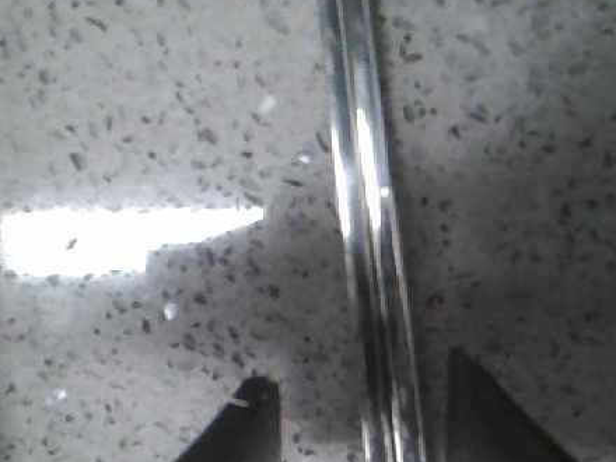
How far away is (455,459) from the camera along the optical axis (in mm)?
107

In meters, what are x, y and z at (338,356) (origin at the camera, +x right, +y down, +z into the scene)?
(0.006, 0.024, 0.134)

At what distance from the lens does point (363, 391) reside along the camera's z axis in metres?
0.135

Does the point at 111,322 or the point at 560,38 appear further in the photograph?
the point at 111,322

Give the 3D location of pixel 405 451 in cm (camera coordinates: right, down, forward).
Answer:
(2.0, 4.4, 13.7)

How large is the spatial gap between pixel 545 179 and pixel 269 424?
0.211 feet

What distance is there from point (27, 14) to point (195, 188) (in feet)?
0.135

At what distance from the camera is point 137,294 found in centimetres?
13.6

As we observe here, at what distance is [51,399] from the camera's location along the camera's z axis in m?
0.143

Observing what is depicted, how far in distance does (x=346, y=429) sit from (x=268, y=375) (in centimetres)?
1.9

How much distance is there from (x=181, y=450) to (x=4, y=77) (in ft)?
0.258

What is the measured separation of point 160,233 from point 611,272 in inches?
3.32

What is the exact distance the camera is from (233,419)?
3.82 inches

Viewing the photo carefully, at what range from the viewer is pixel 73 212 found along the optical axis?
0.133 meters

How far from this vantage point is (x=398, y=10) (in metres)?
0.118

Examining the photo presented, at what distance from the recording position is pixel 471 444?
0.096 meters

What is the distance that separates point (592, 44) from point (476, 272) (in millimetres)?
45

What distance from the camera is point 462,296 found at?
12.9 cm

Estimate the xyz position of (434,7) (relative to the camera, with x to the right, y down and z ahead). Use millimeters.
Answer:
(22, -38, 117)
